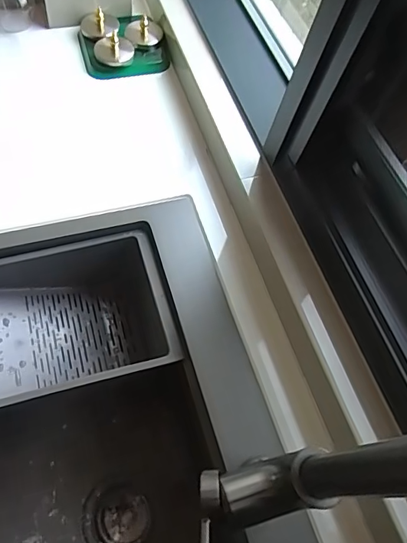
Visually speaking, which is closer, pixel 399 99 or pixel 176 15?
pixel 399 99

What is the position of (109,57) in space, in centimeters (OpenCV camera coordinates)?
(-16.9, -38.3, 74.6)

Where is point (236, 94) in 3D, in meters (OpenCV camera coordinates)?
(0.091, -0.512, 1.254)

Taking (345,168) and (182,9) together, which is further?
(182,9)

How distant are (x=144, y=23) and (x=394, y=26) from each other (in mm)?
521

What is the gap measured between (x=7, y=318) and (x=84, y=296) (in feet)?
0.436

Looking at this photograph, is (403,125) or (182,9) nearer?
(403,125)

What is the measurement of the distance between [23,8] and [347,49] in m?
0.620

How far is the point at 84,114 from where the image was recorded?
77.8cm

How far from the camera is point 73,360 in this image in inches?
25.66

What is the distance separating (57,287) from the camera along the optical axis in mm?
683

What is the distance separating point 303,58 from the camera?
48.1cm

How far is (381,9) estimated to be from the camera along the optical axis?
38.9cm

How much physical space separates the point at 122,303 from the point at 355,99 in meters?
0.452

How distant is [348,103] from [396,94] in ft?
0.165

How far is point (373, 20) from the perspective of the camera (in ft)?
1.307

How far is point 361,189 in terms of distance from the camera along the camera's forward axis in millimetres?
612

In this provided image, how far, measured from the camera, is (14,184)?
29.35 inches

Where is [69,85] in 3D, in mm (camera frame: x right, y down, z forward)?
(-235, -326, 730)

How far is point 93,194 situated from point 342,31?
0.575 meters

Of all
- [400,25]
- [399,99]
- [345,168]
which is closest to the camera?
[400,25]

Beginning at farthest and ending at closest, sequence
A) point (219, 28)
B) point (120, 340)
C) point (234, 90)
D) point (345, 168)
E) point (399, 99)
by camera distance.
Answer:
point (234, 90) > point (219, 28) > point (120, 340) > point (345, 168) > point (399, 99)

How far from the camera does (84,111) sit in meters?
0.775
